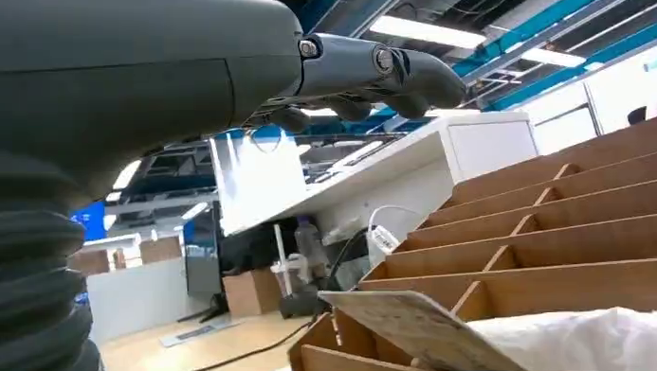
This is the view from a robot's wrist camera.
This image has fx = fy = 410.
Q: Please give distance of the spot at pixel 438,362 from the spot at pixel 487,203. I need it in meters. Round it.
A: Around 0.14 m.
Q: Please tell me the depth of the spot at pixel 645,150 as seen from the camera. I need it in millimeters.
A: About 191 mm from the camera.
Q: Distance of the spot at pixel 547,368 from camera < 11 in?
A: Yes
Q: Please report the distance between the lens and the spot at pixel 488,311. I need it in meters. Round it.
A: 0.17 m, roughly.
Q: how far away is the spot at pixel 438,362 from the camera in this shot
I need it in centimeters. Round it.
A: Around 13 cm.
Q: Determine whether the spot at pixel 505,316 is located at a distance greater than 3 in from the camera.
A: Yes
